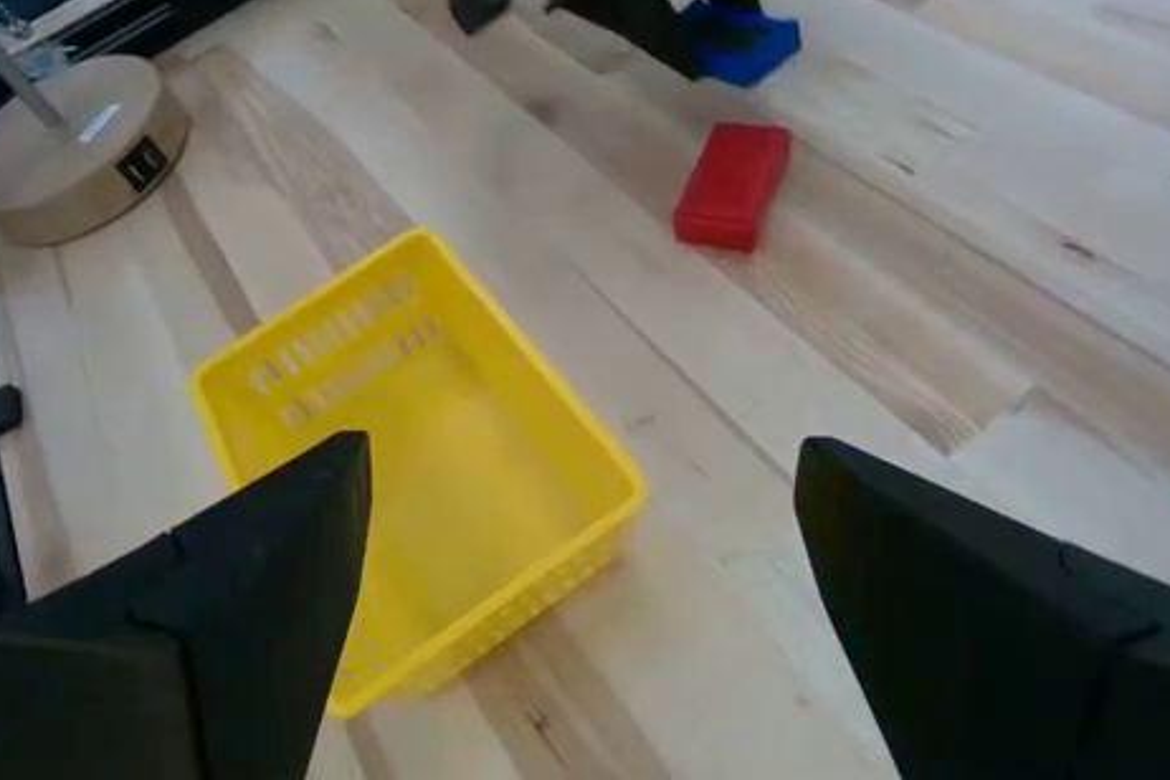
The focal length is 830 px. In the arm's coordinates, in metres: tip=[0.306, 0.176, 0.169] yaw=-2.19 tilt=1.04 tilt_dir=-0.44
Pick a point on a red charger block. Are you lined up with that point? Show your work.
Red charger block: pixel (720, 213)
Going straight down, the gripper lands at: (718, 744)
Offset right in the picture ≈ 0.032 m
Offset up in the picture ≈ 0.201 m
Picture right, in the arm's axes = (cos(yaw), sin(yaw)) = (cos(-2.19), sin(-2.19)) = (-0.580, -0.814)
Picture up, in the arm's axes = (-sin(yaw), cos(yaw)) = (0.814, -0.580)
Move = offset right * picture right + offset up * picture up = 0.032 * (-0.580, -0.814) + 0.201 * (0.814, -0.580) = (0.145, -0.143) m
Target = tip + move = (0.306, 0.176) + (0.145, -0.143) = (0.451, 0.033) m
Length of the move = sqrt(0.145^2 + (-0.143)^2) = 0.204 m
Lined up (within 0.02 m)? 0.204 >= 0.02, so no
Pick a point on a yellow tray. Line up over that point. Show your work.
Yellow tray: pixel (398, 360)
Going straight down, the gripper lands at: (718, 744)
Offset right in the picture ≈ -0.113 m
Offset up in the picture ≈ 0.157 m
Picture right, in the arm's axes = (cos(yaw), sin(yaw)) = (cos(-2.19), sin(-2.19)) = (-0.580, -0.814)
Picture up, in the arm's axes = (-sin(yaw), cos(yaw)) = (0.814, -0.580)
Move = offset right * picture right + offset up * picture up = -0.113 * (-0.580, -0.814) + 0.157 * (0.814, -0.580) = (0.193, 0.001) m
Target = tip + move = (0.306, 0.176) + (0.193, 0.001) = (0.499, 0.177) m
Length of the move = sqrt(0.193^2 + 0.001^2) = 0.193 m
Already lined up (within 0.02 m)? 0.193 >= 0.02, so no
